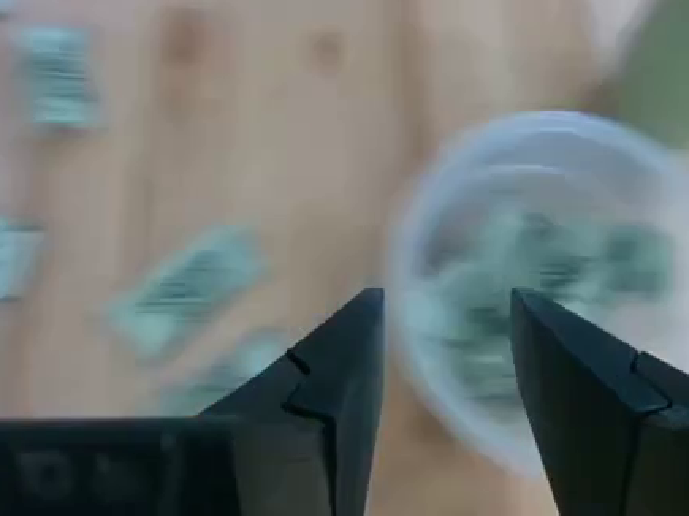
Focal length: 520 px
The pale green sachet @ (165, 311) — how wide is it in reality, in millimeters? Best guess: 28 mm.
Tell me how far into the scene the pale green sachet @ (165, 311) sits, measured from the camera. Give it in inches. Around 7.7 in.
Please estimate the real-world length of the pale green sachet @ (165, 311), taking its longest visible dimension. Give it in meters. Probably 0.060 m.
